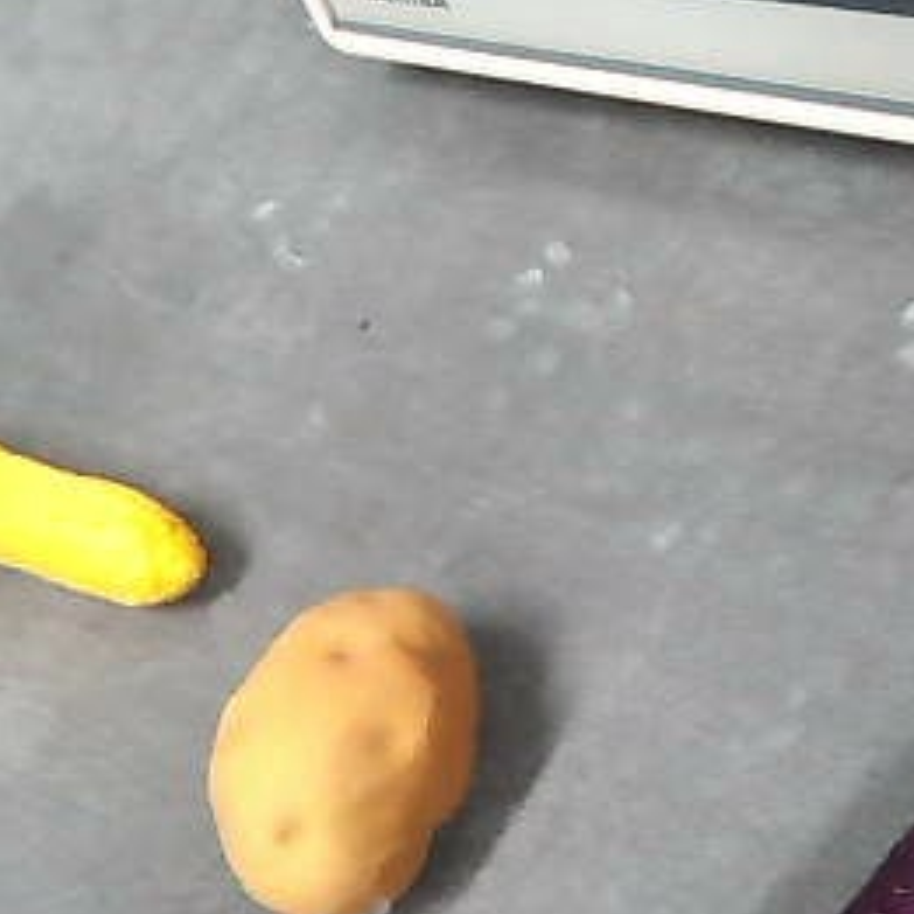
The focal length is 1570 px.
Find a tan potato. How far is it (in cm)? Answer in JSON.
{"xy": [348, 730], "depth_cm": 39.2}
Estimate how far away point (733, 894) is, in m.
0.394
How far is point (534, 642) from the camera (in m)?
0.450
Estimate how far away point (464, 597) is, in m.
0.467
